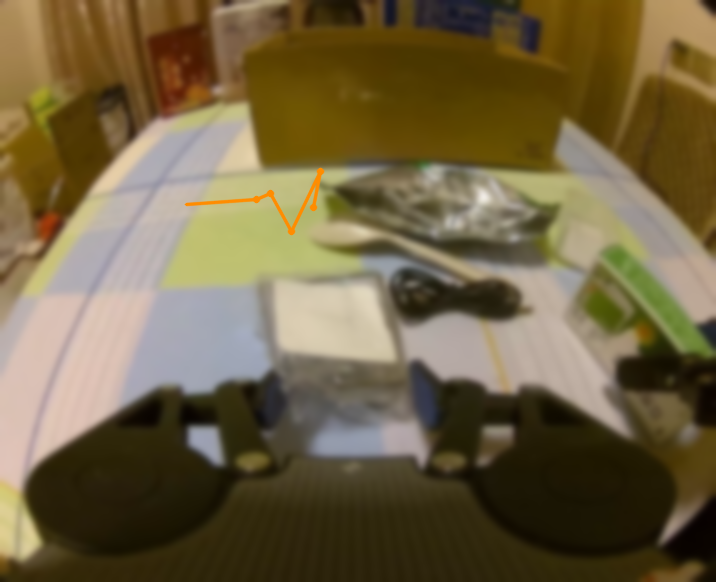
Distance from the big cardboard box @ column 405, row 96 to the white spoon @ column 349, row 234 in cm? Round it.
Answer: 16 centimeters
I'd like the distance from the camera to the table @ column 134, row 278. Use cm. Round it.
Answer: 23 centimeters
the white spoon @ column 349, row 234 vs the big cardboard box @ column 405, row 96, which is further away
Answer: the big cardboard box
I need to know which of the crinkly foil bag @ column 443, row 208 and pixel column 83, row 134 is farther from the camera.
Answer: pixel column 83, row 134
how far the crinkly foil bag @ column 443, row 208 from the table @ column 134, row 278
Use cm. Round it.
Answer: 24 centimeters
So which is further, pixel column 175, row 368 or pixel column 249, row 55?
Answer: pixel column 249, row 55
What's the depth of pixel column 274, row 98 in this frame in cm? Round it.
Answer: 28 centimeters
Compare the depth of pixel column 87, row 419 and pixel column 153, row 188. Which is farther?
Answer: pixel column 153, row 188
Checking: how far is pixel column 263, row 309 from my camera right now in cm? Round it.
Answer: 15 centimeters
